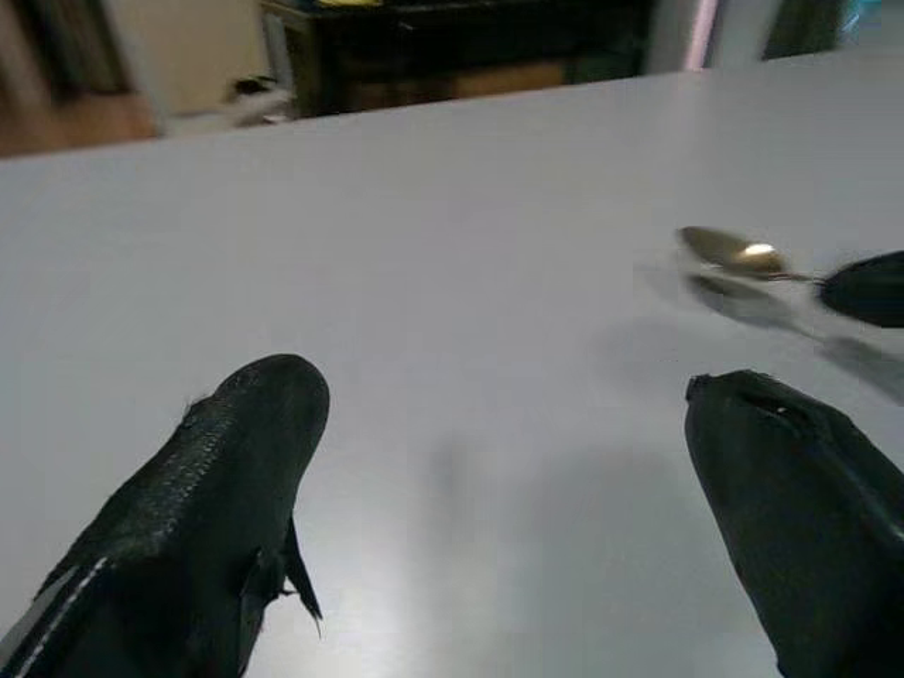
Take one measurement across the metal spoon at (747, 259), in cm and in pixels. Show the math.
Physical span ≈ 2.0 cm
Opposite edges: (743, 276), (753, 242)
Apparent span = √((753 - 743)² + (276 - 242)²) = 35 px
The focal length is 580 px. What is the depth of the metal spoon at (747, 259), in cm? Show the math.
Distance from the camera = focal length × physical span / apparent span = 580 × 2.0 / 35 = 33.1 cm
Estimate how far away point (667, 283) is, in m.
0.320
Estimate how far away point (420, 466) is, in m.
0.218
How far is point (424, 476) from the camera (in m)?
0.215
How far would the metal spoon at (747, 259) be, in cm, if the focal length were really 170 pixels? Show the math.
Distance from the camera = focal length × physical span / apparent span = 170 × 2.0 / 35 = 9.7 cm
